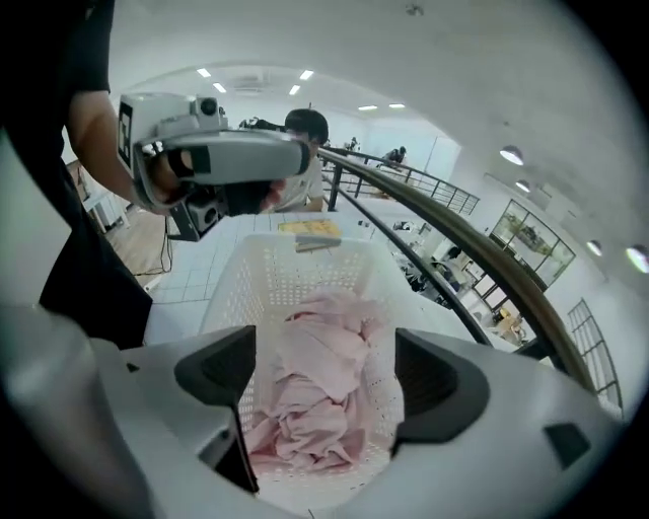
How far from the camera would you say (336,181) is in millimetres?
1115

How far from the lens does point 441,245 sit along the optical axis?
626.8cm

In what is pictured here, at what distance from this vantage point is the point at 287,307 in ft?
1.140

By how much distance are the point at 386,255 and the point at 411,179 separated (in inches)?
166.34

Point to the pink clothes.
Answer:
(313,394)

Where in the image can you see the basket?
(270, 274)

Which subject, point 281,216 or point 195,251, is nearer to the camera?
point 195,251

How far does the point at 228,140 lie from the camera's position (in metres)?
0.075

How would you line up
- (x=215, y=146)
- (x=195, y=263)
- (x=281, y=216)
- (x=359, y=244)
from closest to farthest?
(x=215, y=146) < (x=359, y=244) < (x=195, y=263) < (x=281, y=216)

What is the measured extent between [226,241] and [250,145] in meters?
0.545

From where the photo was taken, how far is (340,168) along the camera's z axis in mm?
1063

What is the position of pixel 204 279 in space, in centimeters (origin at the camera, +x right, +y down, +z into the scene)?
(-36.4, 7.1, 38.7)

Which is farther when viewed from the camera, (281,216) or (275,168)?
(281,216)

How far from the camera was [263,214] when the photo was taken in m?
0.695

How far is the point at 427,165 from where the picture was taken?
4.033m

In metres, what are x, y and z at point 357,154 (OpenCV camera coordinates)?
(0.563, -1.751, 2.324)

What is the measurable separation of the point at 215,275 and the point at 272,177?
444 mm

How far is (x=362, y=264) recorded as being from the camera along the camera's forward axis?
1.032 feet

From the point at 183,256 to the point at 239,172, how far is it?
560 millimetres
